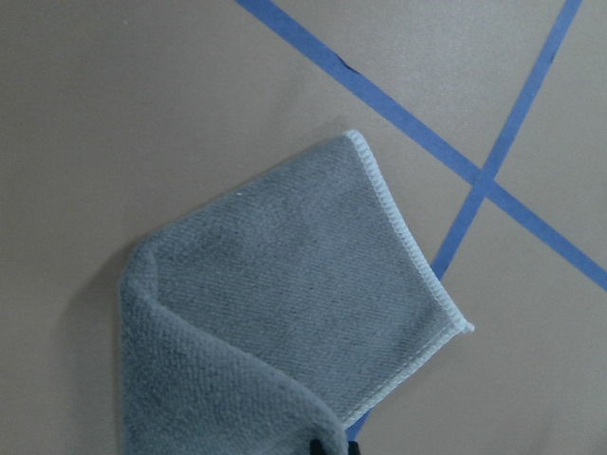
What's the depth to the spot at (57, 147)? About 17.2 centimeters.
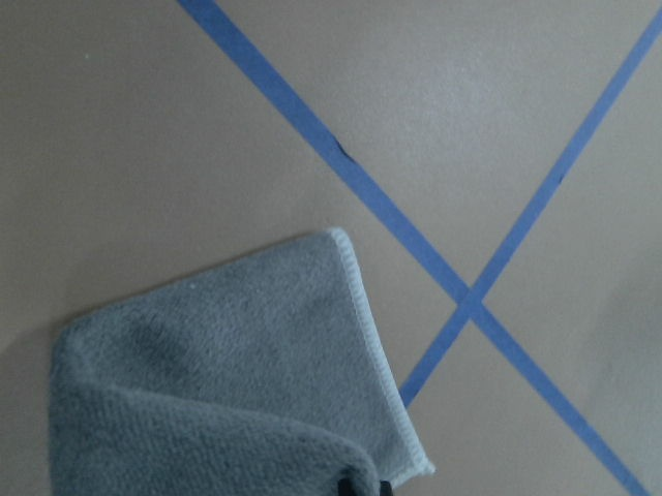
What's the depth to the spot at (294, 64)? About 18.8 centimeters.
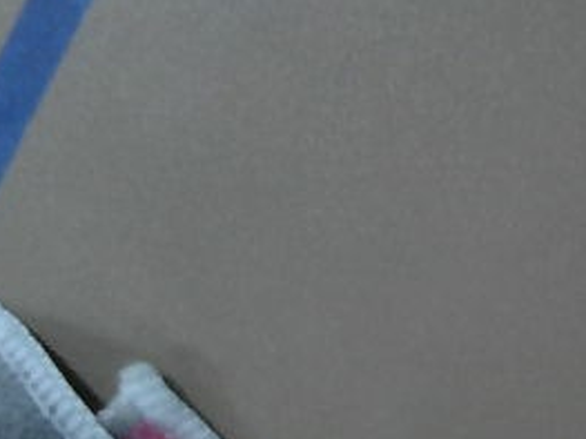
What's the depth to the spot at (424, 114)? About 16.3 centimeters.
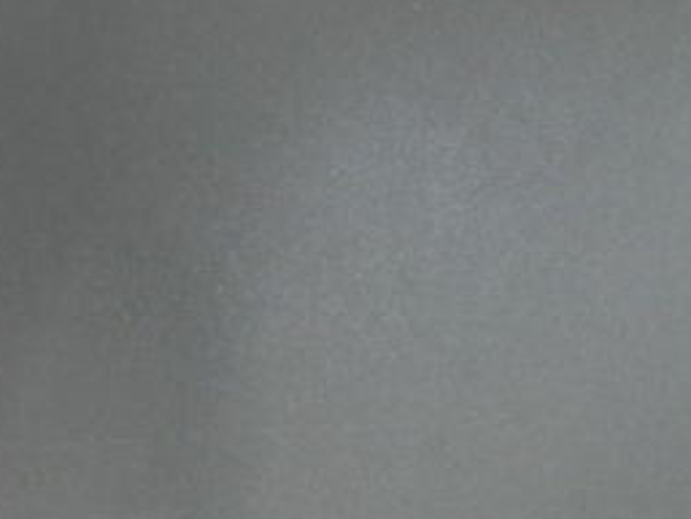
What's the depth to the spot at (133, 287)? About 21.9 centimeters.
